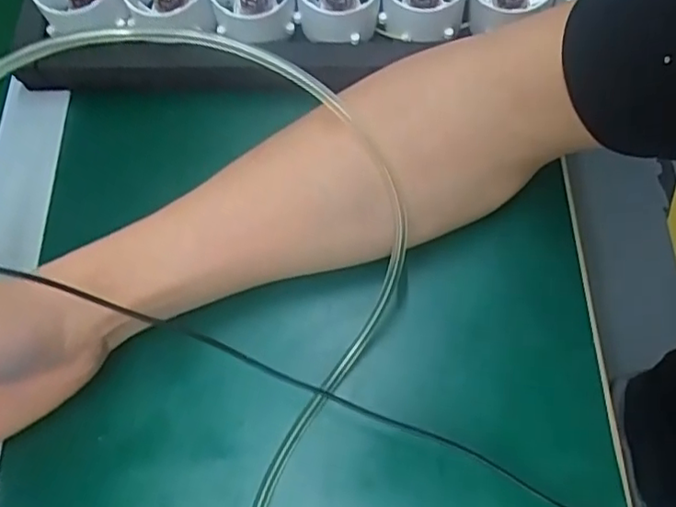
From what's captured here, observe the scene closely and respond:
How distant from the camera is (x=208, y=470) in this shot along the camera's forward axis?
0.326m

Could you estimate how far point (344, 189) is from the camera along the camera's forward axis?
29.2 cm

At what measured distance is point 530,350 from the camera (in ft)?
1.066

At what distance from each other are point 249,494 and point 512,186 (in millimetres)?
207

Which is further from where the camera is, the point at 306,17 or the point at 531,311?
the point at 306,17

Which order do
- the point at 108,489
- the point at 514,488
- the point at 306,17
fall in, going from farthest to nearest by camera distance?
the point at 306,17, the point at 108,489, the point at 514,488

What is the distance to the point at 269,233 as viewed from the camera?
0.295 m

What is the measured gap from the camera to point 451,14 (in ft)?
1.145

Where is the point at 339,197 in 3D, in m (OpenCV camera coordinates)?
(0.001, -0.026, 0.292)

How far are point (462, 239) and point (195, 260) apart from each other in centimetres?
14.0

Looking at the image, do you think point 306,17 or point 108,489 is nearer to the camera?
point 108,489

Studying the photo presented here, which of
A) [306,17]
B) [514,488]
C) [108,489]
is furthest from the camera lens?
[306,17]

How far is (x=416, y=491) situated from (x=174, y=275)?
0.496 feet

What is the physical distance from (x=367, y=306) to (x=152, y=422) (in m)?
0.123

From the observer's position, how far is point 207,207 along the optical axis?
300mm

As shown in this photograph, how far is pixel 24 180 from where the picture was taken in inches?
15.05

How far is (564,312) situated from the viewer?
335 mm

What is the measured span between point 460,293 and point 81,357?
18.9cm

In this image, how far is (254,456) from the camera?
1.068ft

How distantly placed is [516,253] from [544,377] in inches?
2.65

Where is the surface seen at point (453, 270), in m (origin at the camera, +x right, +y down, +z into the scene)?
(0.062, 0.009, 0.336)

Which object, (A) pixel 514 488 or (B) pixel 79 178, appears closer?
(A) pixel 514 488

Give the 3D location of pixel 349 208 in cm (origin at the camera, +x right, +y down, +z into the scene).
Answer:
(0.5, -2.1, 29.5)
